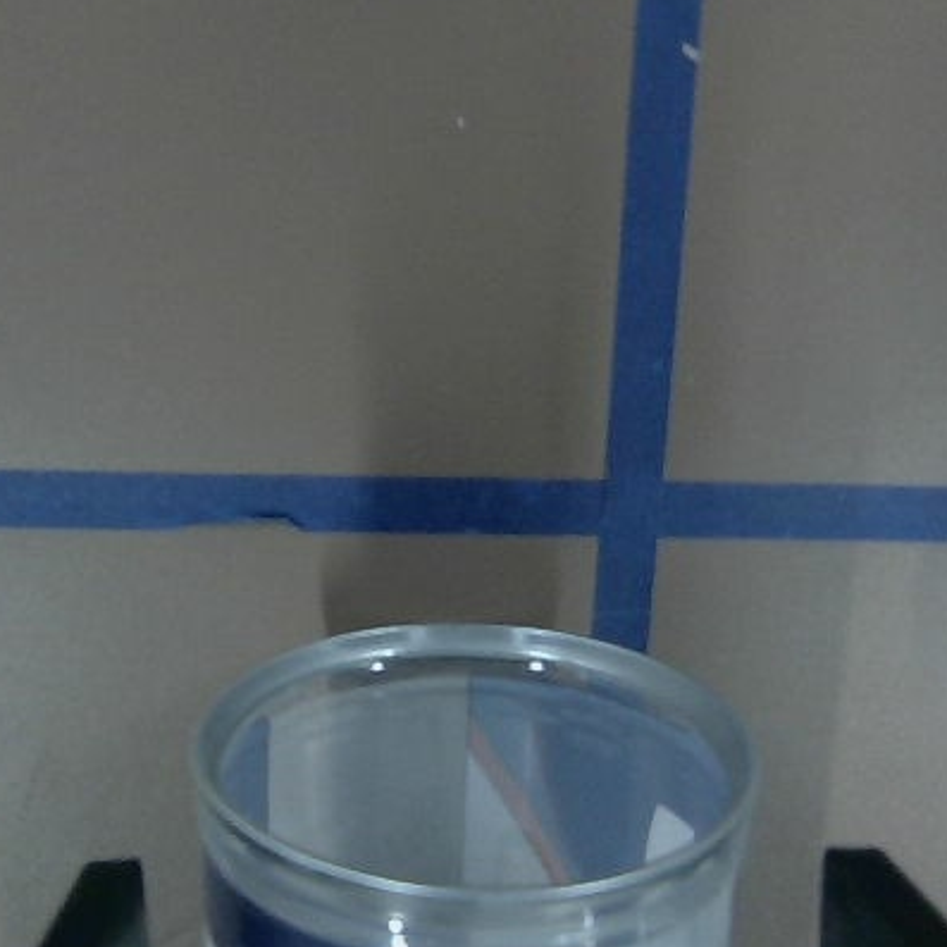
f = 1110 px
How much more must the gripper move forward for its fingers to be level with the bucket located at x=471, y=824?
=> 0.037 metres.
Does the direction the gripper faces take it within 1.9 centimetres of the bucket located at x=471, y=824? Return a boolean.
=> True
